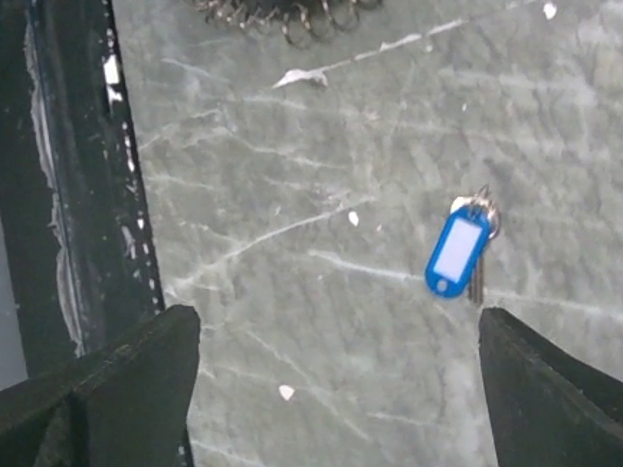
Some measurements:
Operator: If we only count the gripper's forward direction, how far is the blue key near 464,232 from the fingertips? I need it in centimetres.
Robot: I'd say 12.5 cm.
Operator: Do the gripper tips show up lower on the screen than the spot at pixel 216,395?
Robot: No.
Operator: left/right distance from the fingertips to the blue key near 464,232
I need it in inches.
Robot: Should be 2.3 in to the right.
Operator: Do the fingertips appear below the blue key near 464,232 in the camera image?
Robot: Yes.
